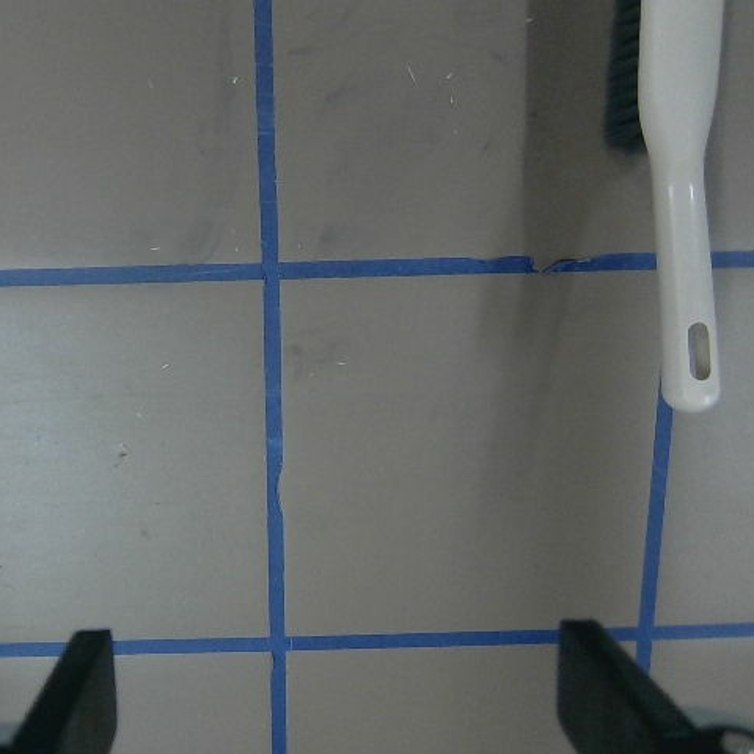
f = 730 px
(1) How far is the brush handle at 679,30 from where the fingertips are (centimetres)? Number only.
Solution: 35.1
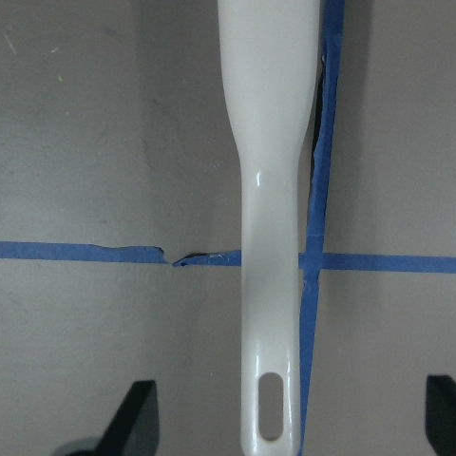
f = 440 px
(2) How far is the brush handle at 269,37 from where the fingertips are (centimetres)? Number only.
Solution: 13.1
